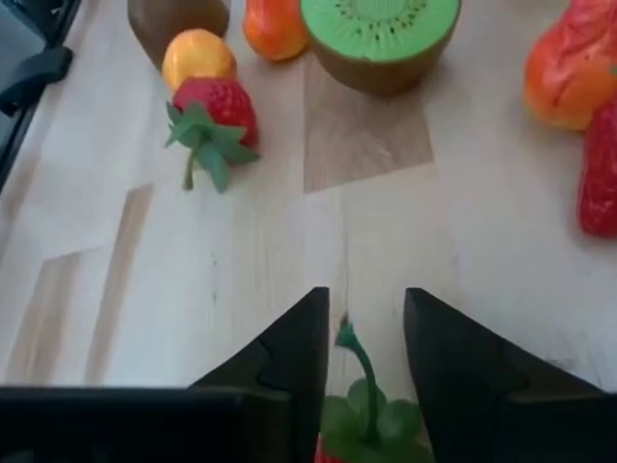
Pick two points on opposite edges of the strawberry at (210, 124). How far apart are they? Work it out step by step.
Physical size ~ 4.0 cm
Edge pixels: (208, 77), (214, 185)
Size in pixels = sqrt((214 - 208)**2 + (185 - 77)**2) = 108 px
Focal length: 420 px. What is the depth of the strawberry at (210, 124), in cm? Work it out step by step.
Depth = focal length * physical size / size in pixels = 420 * 4.0 / 108 = 15.6 cm
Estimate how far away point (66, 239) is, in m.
0.189
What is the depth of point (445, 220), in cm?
12.4
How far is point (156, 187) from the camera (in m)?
0.181
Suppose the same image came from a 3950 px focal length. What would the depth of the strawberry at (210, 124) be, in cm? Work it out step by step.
Depth = focal length * physical size / size in pixels = 3950 * 4.0 / 108 = 146.3 cm
